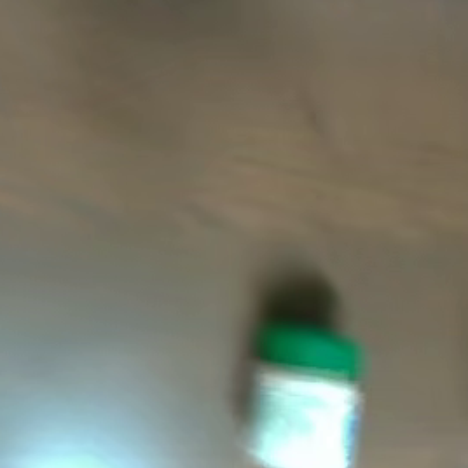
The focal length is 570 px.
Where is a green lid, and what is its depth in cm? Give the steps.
Position in the image: (302, 346)
Edges: (260, 337), (360, 358)
Span in the image = sqrt((360 - 260)**2 + (358 - 337)**2) = 102 px
Actual span ~ 6.6 cm
Depth = focal length * actual span / span in the image = 570 * 6.6 / 102 = 36.9 cm
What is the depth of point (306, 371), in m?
0.34
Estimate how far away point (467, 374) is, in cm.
44.1
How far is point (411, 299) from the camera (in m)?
0.43
